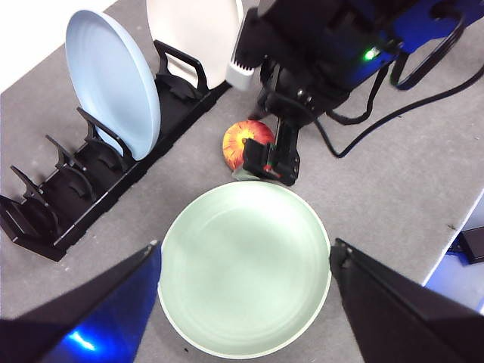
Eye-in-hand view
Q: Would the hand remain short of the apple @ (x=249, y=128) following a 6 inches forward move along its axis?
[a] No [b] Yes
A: [b] Yes
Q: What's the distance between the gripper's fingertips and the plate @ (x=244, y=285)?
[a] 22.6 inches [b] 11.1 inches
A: [b] 11.1 inches
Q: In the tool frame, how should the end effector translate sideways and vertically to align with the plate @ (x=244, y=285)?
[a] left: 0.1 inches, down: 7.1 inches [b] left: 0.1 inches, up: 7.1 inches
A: [a] left: 0.1 inches, down: 7.1 inches
